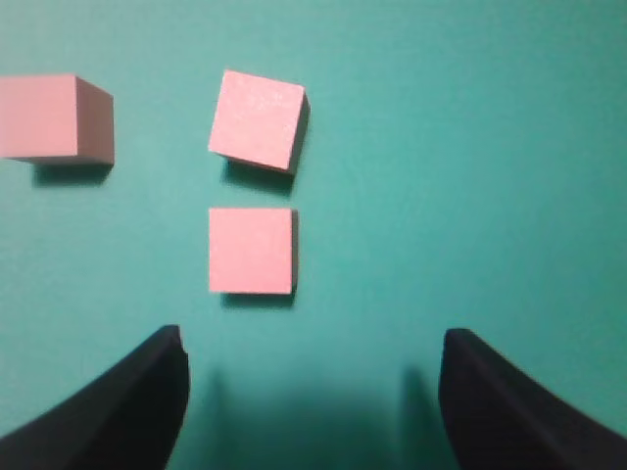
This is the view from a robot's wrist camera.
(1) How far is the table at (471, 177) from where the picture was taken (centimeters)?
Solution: About 19 centimeters.
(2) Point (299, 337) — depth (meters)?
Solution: Around 0.20 meters.
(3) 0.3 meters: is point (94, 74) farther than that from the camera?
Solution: no
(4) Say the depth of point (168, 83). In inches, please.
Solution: The depth is 8 inches.
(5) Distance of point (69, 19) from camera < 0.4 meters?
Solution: yes
